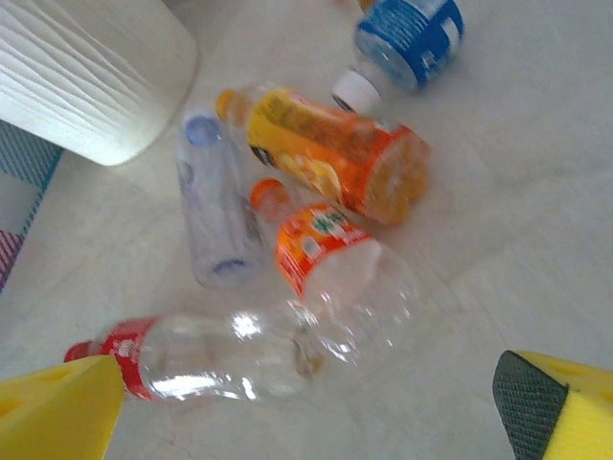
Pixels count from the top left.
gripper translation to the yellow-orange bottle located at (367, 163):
Right: 1.3 inches, up: 0.5 inches and forward: 5.4 inches
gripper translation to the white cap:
Right: 1.3 inches, up: 1.7 inches and forward: 8.2 inches
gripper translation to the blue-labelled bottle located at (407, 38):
Right: 2.6 inches, up: 3.0 inches and forward: 7.9 inches
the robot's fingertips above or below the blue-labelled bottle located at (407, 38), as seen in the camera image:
Below
